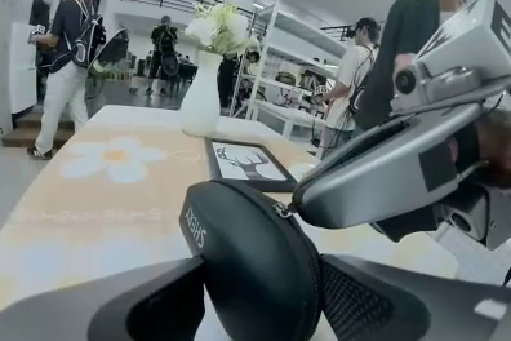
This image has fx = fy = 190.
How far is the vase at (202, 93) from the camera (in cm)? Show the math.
True size ≈ 7.8 cm
Edge pixels: (186, 93), (219, 94)
Size in the image = √((219 − 186)² + (94 − 93)²) = 33 px
Distance from the camera = focal length × true size / size in the image = 190 × 7.8 / 33 = 44.9 cm
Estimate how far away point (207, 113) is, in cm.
45.6
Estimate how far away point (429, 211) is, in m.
0.120
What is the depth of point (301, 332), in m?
0.085
